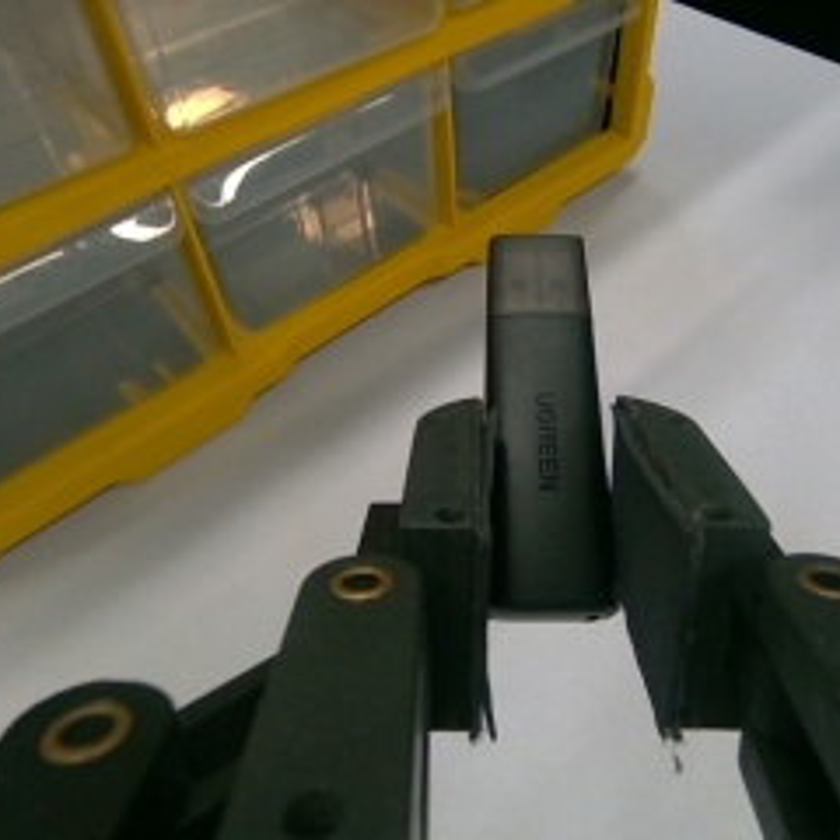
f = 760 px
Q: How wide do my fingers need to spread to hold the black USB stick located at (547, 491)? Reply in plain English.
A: The span of the black USB stick located at (547, 491) from edge to edge is 0.013 metres.
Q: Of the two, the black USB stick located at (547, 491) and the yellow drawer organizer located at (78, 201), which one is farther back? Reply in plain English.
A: When the black USB stick located at (547, 491) and the yellow drawer organizer located at (78, 201) are compared by camera distance, the farther is the yellow drawer organizer.
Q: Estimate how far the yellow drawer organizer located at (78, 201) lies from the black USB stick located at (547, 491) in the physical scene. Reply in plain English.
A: The real-world distance between the black USB stick located at (547, 491) and the yellow drawer organizer located at (78, 201) is approximately 0.201 metres.
